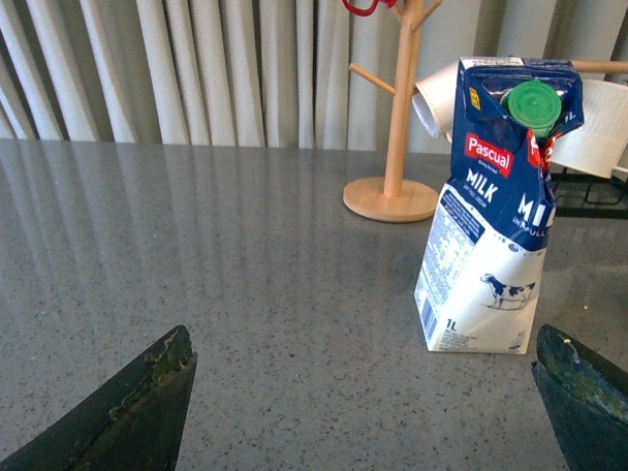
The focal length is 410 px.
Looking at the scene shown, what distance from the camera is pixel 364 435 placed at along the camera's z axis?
0.788 ft

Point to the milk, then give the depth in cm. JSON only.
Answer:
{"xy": [495, 208], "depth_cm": 25.1}

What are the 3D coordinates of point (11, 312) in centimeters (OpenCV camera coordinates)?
(-24.1, 6.1, 32.8)

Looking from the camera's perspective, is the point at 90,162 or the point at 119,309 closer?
the point at 119,309

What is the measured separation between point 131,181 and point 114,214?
11.0 cm

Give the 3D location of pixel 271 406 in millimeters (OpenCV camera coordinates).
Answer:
(-27, 107, 256)

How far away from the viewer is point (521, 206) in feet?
0.749

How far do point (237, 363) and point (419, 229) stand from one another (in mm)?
279

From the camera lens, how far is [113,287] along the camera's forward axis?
36.1cm

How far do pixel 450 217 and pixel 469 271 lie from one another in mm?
51

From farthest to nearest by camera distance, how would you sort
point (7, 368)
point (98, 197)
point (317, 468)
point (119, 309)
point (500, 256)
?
point (98, 197)
point (119, 309)
point (7, 368)
point (500, 256)
point (317, 468)

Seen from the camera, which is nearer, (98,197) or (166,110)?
(98,197)

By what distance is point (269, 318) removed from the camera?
333 millimetres

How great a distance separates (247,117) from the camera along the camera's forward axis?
0.718m

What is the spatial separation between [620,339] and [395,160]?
0.294 m

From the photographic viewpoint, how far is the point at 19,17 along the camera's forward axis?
662mm

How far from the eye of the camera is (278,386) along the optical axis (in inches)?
10.65

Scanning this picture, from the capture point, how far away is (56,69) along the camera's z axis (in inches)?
27.05
